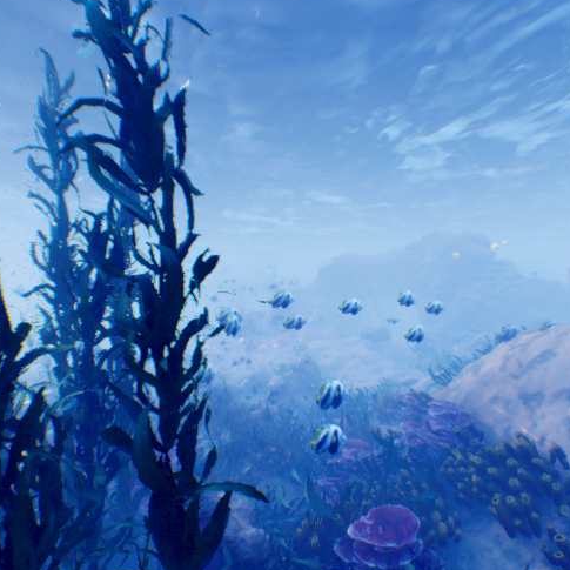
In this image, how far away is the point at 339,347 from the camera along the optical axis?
23.2 metres

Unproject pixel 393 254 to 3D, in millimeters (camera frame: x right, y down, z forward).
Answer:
(9140, -2514, 30852)

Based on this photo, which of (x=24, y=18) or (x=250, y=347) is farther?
(x=250, y=347)

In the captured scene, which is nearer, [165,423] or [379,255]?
[165,423]

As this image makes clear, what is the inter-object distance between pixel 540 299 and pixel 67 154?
28.0 meters

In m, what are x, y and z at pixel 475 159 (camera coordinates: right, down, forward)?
(11.26, -7.37, 21.49)

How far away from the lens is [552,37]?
11591 mm

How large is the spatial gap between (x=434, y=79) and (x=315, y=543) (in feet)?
50.0

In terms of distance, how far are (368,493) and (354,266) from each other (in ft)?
80.3

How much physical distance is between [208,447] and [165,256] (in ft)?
32.3

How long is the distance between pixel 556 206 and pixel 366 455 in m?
34.7

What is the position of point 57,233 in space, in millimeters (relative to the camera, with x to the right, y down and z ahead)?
(-3171, -710, 5679)

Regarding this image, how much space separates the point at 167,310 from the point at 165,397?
2.30 feet

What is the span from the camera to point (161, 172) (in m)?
3.38

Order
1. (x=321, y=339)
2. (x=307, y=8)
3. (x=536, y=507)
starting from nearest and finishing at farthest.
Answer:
(x=536, y=507) < (x=307, y=8) < (x=321, y=339)

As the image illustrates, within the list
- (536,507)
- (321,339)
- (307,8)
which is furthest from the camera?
(321,339)

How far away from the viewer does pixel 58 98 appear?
20.6 ft

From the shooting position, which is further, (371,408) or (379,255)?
(379,255)

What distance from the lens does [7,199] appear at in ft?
94.8

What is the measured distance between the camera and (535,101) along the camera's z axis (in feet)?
50.2

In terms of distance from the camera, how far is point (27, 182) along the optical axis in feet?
83.3

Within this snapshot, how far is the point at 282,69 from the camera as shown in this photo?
44.7 feet

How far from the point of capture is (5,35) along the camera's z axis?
1235cm
